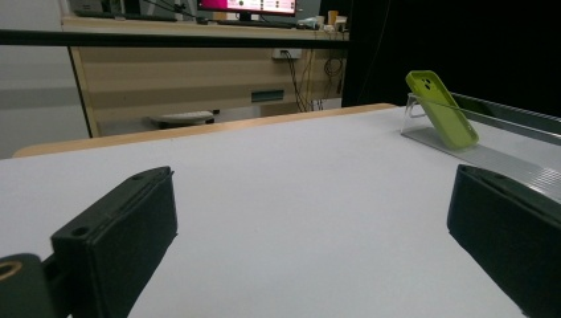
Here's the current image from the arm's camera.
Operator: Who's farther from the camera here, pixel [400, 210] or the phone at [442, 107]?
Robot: The phone at [442, 107]
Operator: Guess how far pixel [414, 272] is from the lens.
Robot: About 22.0 cm
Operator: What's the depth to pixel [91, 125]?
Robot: About 126.6 cm
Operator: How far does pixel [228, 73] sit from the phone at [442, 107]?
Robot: About 124.4 cm
